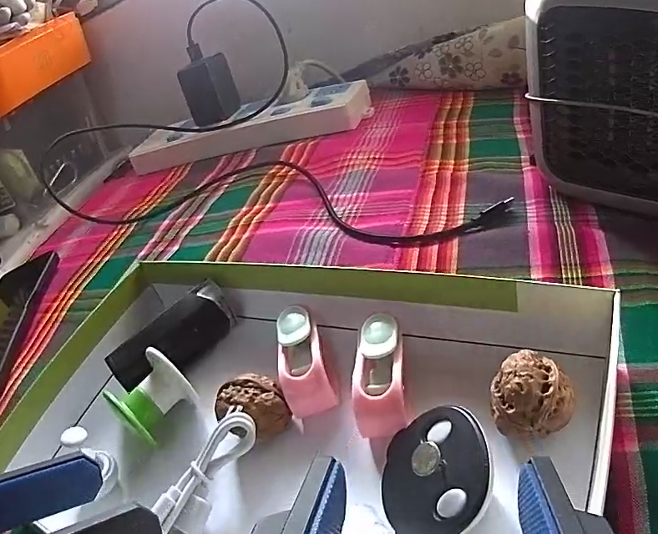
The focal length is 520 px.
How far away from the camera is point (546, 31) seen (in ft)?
0.724

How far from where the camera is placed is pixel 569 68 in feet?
0.733

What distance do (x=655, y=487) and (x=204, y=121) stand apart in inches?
19.26

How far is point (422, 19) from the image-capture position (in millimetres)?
485

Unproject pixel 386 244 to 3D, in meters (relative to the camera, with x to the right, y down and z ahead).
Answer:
(0.031, -0.013, 0.278)

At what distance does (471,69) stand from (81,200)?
445 millimetres

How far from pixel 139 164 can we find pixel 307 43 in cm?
22.2

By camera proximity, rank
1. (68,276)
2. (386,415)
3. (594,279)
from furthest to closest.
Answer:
(68,276), (594,279), (386,415)

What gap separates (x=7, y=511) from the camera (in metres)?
0.133

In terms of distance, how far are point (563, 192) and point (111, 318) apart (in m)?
0.257

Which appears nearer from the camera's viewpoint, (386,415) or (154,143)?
(386,415)

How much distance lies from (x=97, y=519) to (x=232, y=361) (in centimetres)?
12.3

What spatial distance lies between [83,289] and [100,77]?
0.405 meters

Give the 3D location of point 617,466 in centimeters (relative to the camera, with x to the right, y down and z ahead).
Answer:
(9.4, 6.5, 14.0)

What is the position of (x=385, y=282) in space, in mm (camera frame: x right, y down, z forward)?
(22, 6, 203)

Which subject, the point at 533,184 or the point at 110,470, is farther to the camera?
the point at 533,184

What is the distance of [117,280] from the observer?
1.137 ft

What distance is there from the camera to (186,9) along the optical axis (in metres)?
0.549

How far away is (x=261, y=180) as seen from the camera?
0.401m

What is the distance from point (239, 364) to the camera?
0.234 meters

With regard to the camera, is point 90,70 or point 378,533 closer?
point 378,533

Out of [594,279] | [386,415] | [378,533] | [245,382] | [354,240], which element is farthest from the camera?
[354,240]

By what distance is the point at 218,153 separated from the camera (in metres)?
0.491
